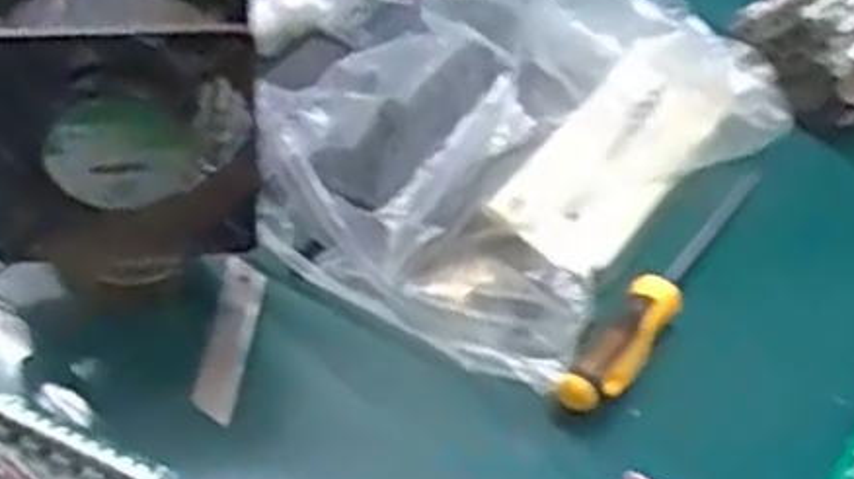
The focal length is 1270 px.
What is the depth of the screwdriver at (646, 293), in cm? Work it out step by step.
Edge pixels: (752, 170), (571, 413)
Physical span across the line of sight ≈ 14.6 cm
Span in the image = √((752 - 571)² + (413 - 170)²) = 303 px
Depth = focal length · physical span / span in the image = 1270 · 14.6 / 303 = 61.2 cm
